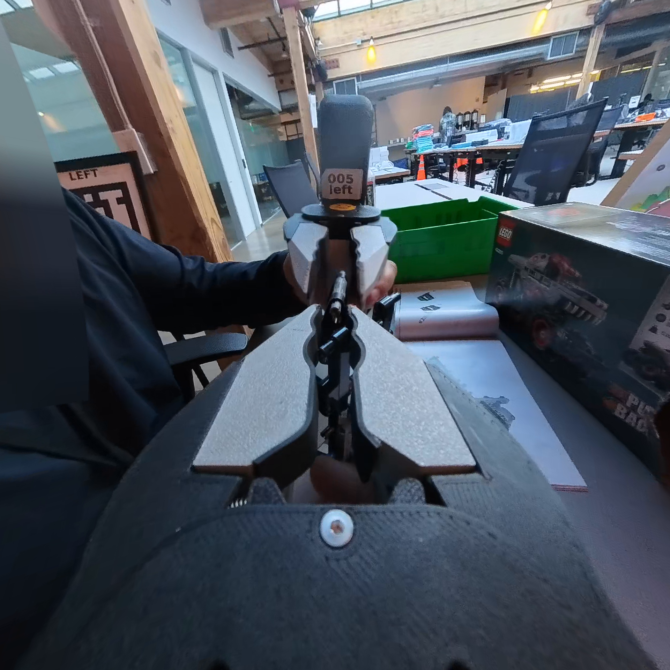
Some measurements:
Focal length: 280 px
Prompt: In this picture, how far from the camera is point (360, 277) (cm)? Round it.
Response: 17 cm.

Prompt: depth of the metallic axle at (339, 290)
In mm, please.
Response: 149 mm.

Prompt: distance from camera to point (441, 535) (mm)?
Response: 49 mm.

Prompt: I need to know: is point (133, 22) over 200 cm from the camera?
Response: No.

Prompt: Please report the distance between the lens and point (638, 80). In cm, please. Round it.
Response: 450 cm.

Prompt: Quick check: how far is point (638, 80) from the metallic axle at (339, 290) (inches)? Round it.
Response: 302 in.

